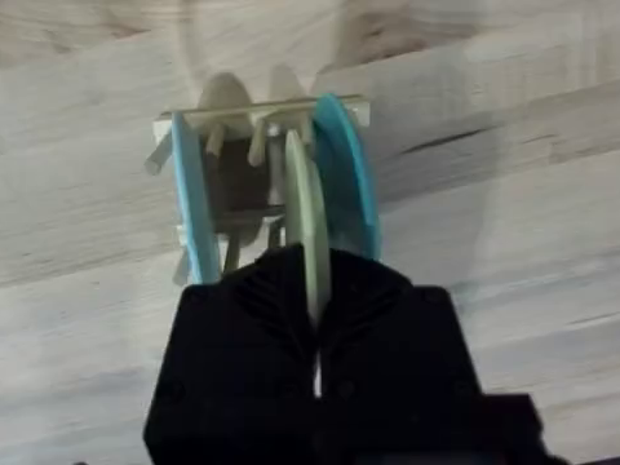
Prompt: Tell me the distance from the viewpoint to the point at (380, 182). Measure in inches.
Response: 12.2 inches

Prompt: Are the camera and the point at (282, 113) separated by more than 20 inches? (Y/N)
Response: N

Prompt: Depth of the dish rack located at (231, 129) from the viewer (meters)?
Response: 0.276 meters

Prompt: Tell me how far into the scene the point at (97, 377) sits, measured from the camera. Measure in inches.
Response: 14.9 inches

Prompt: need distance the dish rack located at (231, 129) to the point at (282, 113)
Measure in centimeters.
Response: 3.1 centimeters

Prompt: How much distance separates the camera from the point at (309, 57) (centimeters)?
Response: 27.4 centimeters

